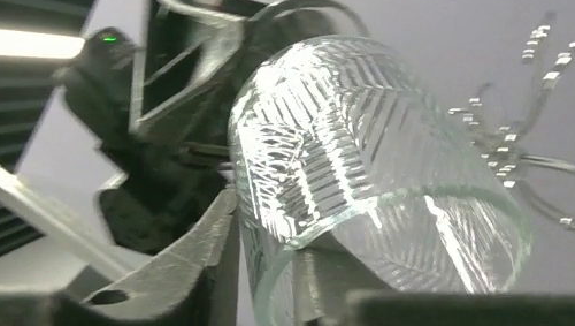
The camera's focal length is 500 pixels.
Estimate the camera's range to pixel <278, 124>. about 13.4 cm
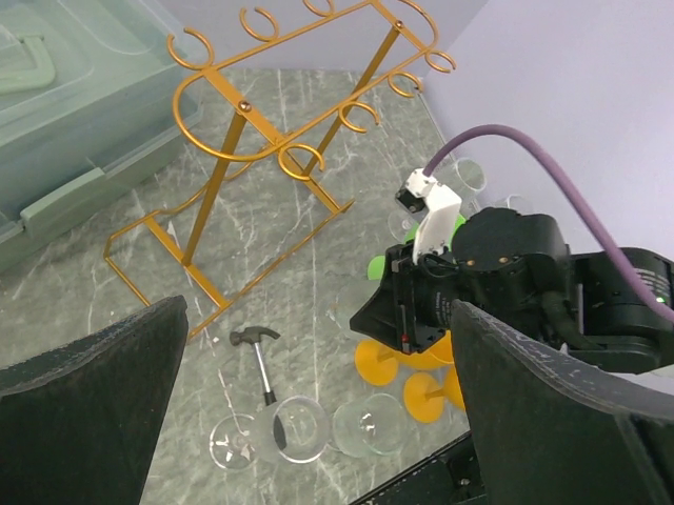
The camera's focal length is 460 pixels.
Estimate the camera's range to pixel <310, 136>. about 80.8 cm
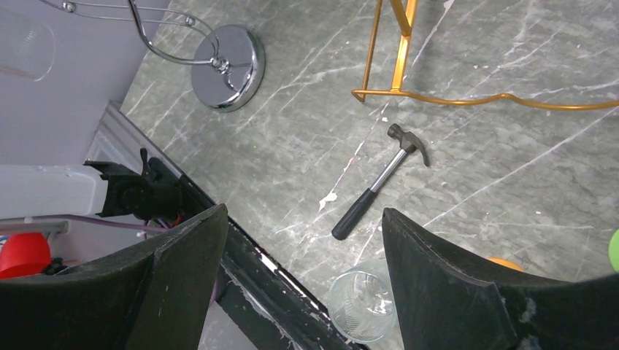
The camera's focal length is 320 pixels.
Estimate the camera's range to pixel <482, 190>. about 36.0 cm
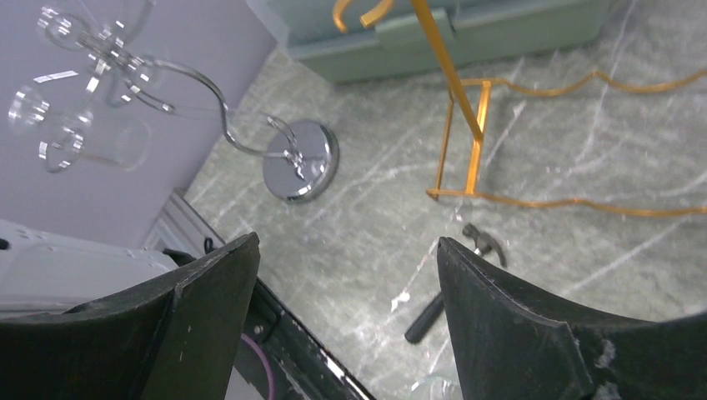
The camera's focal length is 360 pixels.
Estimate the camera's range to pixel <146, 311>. about 7.3 cm
